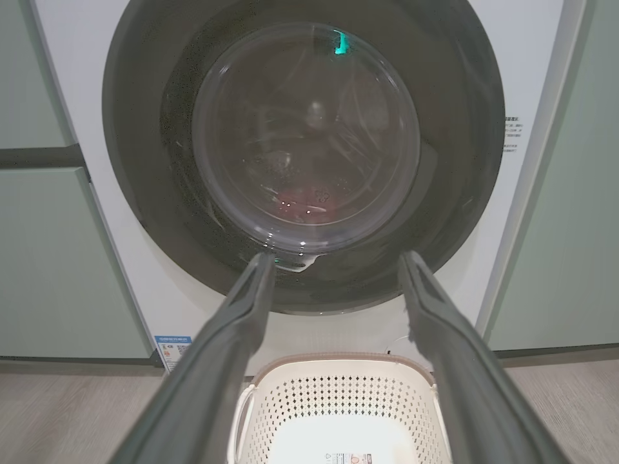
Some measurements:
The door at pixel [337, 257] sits 0.471 meters from the camera.
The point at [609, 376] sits 0.612 meters from the camera.
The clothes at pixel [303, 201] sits 0.480 meters from the camera.
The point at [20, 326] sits 0.627 meters from the camera.
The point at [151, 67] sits 0.351 meters from the camera.
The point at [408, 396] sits 0.532 meters from the camera.
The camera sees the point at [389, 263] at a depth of 0.458 meters.
